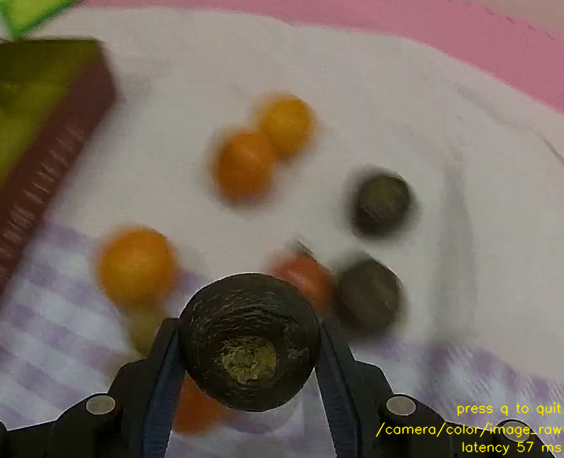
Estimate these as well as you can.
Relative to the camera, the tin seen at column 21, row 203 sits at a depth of 0.178 m.
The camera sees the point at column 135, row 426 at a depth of 0.069 m.
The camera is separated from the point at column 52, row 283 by 0.189 m.
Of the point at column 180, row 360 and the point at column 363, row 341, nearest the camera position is the point at column 180, row 360.
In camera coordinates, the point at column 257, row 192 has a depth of 0.200 m.
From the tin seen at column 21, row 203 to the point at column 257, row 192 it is 0.127 m.
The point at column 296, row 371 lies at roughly 0.105 m from the camera.
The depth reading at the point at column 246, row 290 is 0.108 m.
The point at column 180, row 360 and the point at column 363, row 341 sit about 0.102 m from each other.
